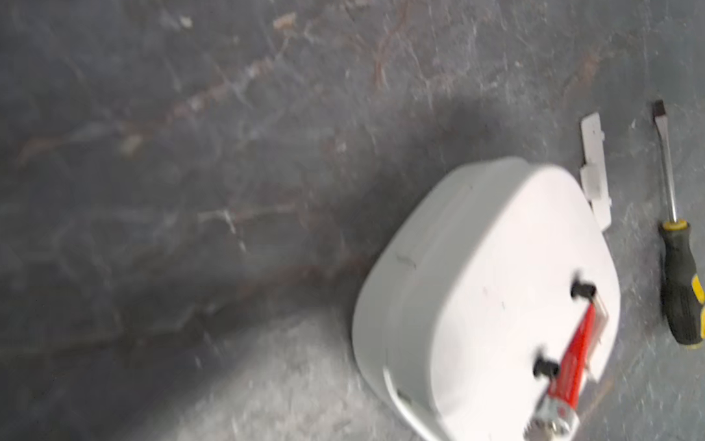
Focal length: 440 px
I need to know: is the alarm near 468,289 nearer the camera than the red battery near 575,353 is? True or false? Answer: True
